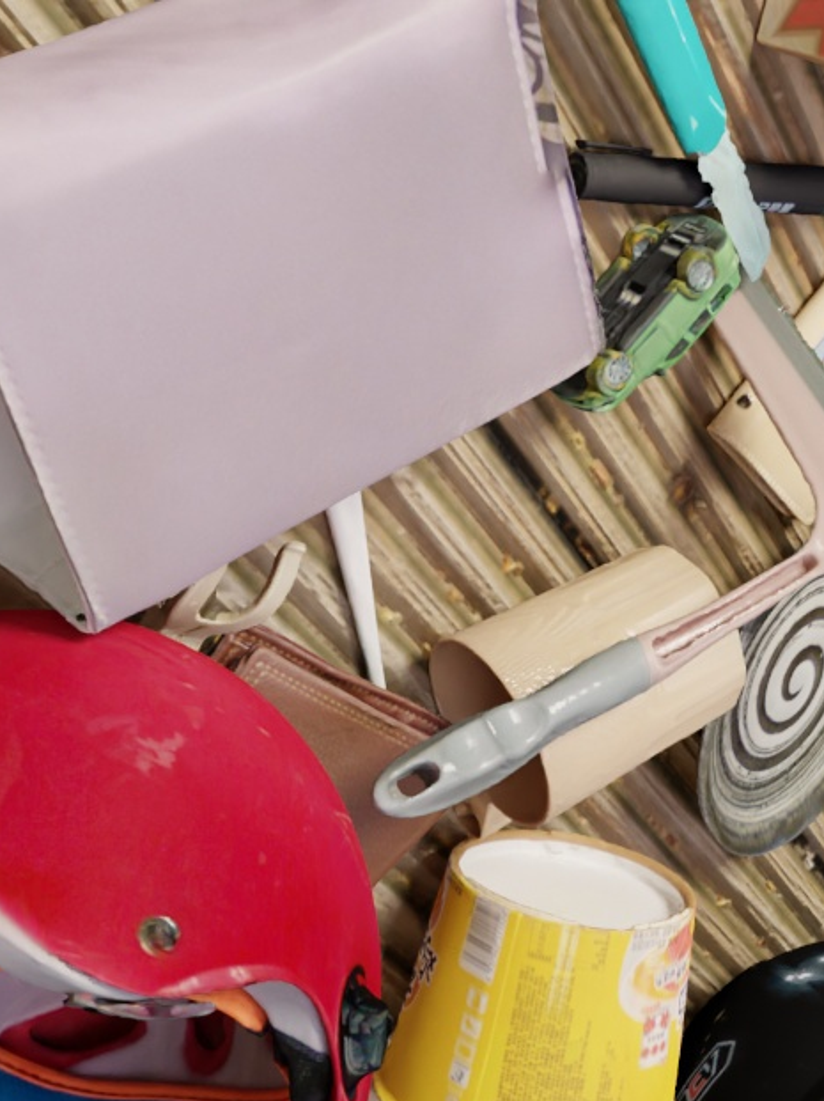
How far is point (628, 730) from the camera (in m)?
0.640
